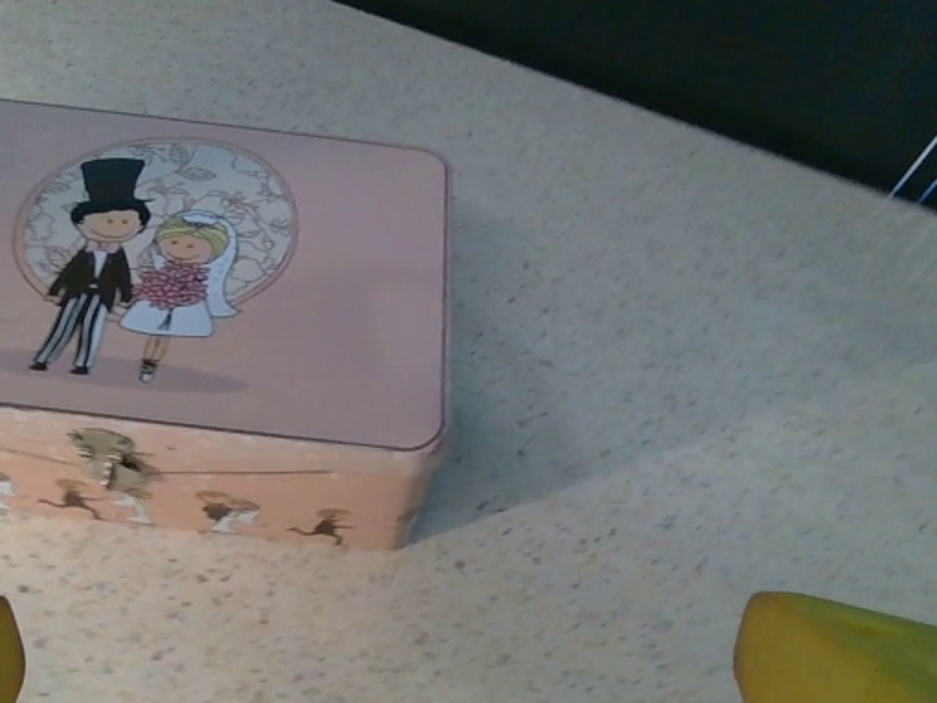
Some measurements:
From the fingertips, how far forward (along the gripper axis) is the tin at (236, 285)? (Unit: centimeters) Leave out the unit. 20.4
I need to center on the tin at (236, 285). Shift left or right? left
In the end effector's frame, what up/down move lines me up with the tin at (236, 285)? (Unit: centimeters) 2.7 down
